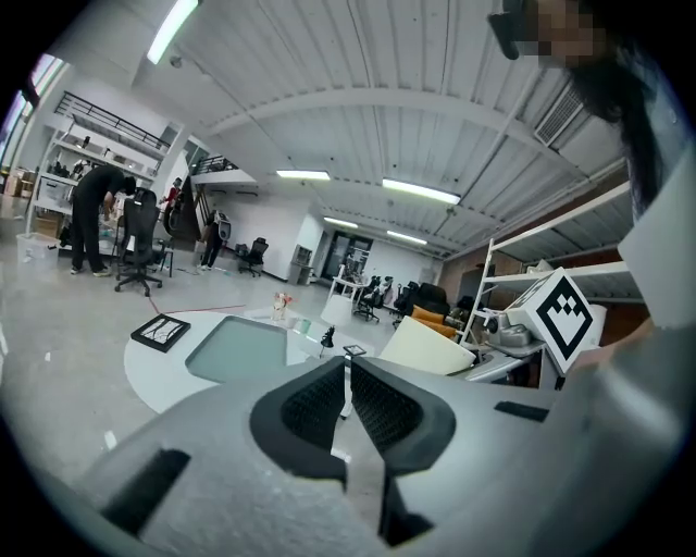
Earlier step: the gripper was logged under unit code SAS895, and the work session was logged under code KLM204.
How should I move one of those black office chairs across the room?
Hold it by the backrest and roll it slowly on its wheels, steering clear of people and cables.

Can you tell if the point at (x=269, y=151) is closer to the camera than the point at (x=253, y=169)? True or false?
True.

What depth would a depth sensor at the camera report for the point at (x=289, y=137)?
2.23 metres.

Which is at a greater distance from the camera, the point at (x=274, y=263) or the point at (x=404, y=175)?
The point at (x=274, y=263).

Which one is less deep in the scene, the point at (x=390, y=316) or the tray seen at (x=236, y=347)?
The tray seen at (x=236, y=347).

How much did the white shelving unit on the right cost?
I can't tell its price from a photo.

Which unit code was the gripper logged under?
The gripper was logged under unit code SAS895.

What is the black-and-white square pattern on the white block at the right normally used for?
It looks like a fiducial marker, which normally helps a camera work out position and orientation.

